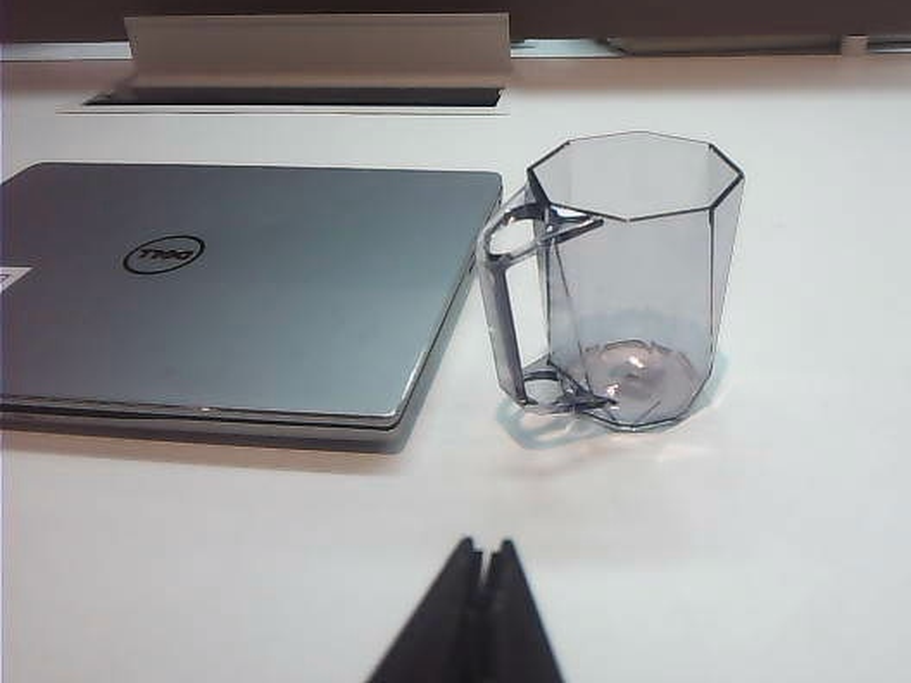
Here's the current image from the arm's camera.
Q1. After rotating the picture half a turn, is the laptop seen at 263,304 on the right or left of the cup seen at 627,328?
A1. right

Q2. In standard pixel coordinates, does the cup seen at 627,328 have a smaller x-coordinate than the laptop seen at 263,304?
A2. no

